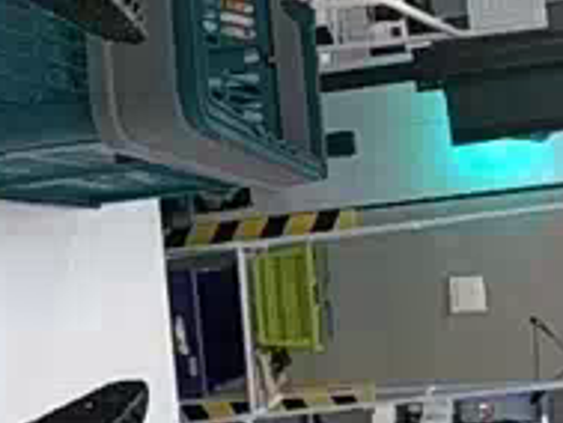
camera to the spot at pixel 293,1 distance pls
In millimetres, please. 640 millimetres
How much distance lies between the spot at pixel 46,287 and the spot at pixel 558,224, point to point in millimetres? 1954 millimetres
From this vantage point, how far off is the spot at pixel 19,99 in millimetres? 392 millimetres
